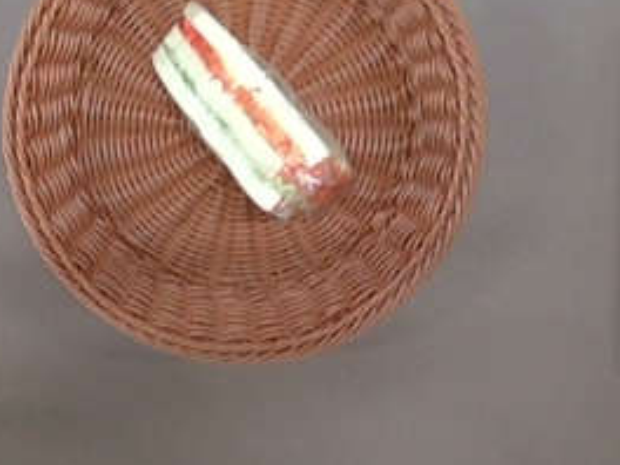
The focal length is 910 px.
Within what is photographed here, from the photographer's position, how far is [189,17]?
541mm

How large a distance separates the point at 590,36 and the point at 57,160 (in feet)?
1.156

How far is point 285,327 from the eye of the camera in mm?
601

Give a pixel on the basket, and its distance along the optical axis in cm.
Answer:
(73,177), 58.5 cm

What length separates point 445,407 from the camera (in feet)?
2.182

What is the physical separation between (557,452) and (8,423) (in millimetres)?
401

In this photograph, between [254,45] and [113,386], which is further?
[113,386]

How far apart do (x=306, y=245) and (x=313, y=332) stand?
0.060 meters

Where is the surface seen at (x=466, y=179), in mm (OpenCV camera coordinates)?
(93, -32, 575)

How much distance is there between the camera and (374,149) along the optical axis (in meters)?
0.608

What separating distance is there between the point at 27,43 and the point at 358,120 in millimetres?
214

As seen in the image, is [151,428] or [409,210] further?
[151,428]

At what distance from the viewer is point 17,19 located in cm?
58.0

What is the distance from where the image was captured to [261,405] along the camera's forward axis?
65.2 centimetres

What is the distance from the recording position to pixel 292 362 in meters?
0.647

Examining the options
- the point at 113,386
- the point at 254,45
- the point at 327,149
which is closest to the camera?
the point at 327,149

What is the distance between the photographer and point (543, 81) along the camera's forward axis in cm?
62.2

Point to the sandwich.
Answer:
[250, 111]

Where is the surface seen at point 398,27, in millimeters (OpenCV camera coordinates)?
(52, -126, 579)
